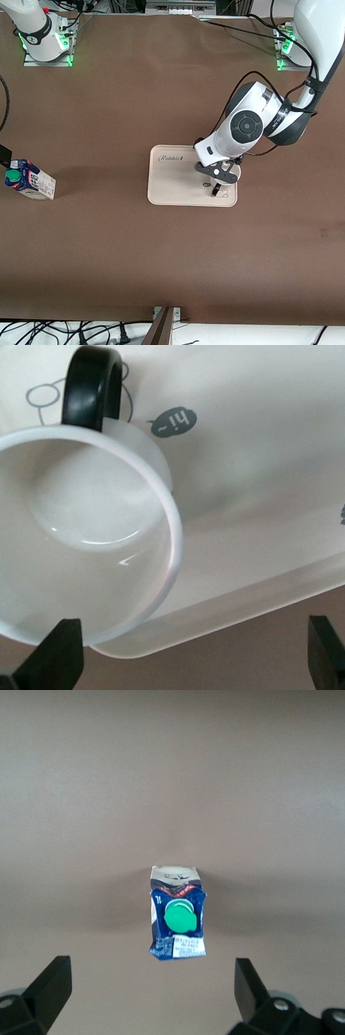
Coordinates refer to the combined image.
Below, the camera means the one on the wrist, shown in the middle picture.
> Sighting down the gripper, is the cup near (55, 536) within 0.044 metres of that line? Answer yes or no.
no
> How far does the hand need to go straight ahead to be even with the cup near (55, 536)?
approx. 0.071 metres
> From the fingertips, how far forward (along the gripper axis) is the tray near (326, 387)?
approx. 0.085 metres
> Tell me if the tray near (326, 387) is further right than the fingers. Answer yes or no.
yes
